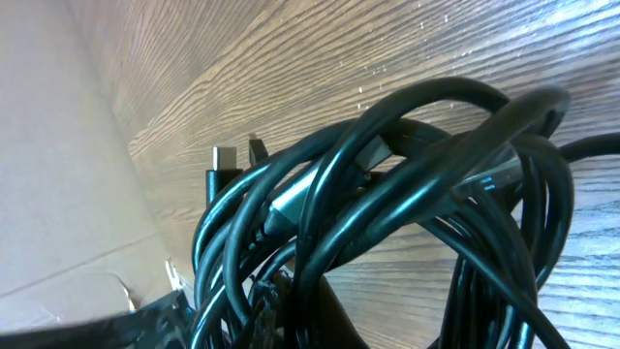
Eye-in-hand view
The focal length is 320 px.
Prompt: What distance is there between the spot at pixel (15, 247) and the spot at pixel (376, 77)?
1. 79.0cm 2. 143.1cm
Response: 1. 79.0cm

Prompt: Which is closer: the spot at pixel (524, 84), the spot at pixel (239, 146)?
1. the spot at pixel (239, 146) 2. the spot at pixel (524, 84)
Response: 2. the spot at pixel (524, 84)

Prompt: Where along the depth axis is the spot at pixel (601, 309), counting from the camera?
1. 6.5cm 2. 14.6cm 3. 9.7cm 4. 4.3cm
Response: 2. 14.6cm

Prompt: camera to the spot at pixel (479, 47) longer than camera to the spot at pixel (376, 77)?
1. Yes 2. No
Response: 2. No

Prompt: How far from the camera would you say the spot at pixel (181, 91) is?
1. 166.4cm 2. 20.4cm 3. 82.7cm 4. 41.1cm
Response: 4. 41.1cm

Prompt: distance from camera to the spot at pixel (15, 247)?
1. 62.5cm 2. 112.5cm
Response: 1. 62.5cm

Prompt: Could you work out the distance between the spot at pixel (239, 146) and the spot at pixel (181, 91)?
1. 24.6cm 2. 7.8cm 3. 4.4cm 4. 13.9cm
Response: 4. 13.9cm

